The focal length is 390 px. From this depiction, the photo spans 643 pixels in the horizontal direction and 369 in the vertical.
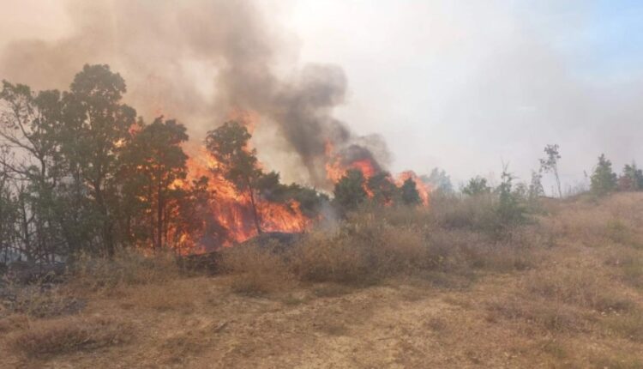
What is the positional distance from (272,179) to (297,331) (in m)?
23.9

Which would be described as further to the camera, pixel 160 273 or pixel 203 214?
pixel 203 214

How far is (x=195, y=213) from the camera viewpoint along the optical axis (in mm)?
21484

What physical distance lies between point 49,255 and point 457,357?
18.8m

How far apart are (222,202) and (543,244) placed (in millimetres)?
19939

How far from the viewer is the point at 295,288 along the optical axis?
7.91 metres

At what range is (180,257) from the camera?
388 inches

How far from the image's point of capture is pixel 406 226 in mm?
11164

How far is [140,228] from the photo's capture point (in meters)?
17.9

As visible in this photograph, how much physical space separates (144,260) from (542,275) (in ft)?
27.7

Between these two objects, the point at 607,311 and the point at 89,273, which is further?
the point at 89,273

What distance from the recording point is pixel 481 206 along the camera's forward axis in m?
13.9

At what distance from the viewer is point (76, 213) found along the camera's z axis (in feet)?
51.3

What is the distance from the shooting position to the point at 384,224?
10.6 m

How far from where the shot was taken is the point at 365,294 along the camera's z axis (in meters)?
7.52

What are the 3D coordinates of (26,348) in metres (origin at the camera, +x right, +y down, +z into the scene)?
(-3.72, 2.07, 4.98)

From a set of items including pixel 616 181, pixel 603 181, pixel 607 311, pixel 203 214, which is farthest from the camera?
pixel 616 181

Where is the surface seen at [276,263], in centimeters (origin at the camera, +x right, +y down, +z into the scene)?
(-98, 171, 862)

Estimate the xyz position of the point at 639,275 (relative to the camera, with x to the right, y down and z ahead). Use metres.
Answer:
(6.59, 1.89, 8.17)

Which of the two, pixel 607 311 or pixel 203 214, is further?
pixel 203 214

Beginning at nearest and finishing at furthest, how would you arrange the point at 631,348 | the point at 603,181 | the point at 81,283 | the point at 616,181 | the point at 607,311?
the point at 631,348, the point at 607,311, the point at 81,283, the point at 603,181, the point at 616,181

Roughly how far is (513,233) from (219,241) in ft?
60.6

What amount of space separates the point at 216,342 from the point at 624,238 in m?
11.9
